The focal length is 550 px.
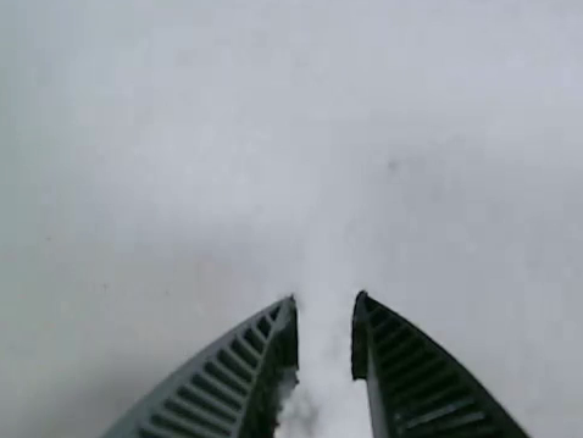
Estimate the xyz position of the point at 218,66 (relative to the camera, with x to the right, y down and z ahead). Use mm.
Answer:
(-27, -57, 206)

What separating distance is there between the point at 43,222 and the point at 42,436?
62mm

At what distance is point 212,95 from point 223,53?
0.020 metres

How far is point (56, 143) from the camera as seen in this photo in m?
0.188

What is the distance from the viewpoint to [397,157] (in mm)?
198

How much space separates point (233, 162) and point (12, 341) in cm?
8.4

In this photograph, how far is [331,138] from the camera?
0.652 ft

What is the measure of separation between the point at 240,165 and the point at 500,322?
0.334ft

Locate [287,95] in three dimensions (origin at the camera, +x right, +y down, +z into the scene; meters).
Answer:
(-0.002, -0.046, 0.204)

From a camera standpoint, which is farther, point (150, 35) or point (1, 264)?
point (150, 35)

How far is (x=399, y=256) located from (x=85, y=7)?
0.148m

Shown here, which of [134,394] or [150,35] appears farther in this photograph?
[150,35]

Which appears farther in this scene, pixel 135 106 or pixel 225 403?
pixel 135 106

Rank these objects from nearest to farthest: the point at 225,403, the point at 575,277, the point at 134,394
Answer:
the point at 225,403 < the point at 134,394 < the point at 575,277

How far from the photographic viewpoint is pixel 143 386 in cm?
16.2

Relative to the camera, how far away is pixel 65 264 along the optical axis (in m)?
0.173

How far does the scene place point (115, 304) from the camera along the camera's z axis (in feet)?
0.556

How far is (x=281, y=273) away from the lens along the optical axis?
178 mm

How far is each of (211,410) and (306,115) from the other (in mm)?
130

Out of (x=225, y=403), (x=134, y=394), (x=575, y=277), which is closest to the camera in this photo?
(x=225, y=403)

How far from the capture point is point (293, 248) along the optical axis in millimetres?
181

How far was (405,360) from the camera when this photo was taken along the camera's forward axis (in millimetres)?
104

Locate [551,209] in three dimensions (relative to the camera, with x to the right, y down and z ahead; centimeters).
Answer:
(9.5, -0.4, 19.6)
